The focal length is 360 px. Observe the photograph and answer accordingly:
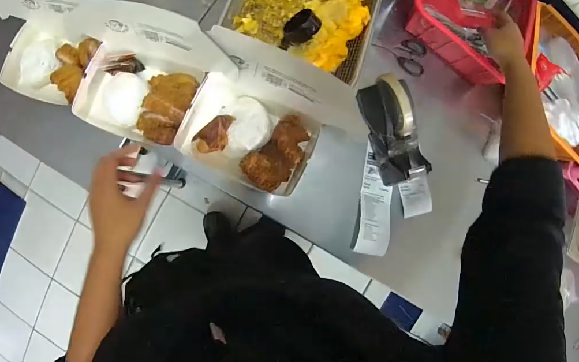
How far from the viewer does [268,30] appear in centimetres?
52.2

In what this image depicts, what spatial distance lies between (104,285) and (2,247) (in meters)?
1.410

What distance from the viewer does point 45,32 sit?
486 millimetres

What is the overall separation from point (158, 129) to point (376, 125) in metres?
0.325

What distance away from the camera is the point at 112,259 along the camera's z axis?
0.359 metres

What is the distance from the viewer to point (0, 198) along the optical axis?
1223 mm

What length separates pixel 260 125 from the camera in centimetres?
50.3

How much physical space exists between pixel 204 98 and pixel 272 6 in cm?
18.7

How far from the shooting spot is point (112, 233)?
1.183 feet

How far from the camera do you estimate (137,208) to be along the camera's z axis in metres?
0.390

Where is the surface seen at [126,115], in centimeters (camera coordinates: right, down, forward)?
(-24.0, -10.5, 49.2)

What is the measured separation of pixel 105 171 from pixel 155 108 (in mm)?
144

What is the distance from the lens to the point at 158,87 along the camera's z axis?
48.5 centimetres

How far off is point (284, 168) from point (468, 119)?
1.441 feet

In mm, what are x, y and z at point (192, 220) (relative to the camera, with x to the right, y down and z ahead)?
(-374, 148, 1329)

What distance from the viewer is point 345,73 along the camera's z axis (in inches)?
20.83

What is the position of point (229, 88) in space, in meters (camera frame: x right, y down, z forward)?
(-0.089, -0.144, 0.531)
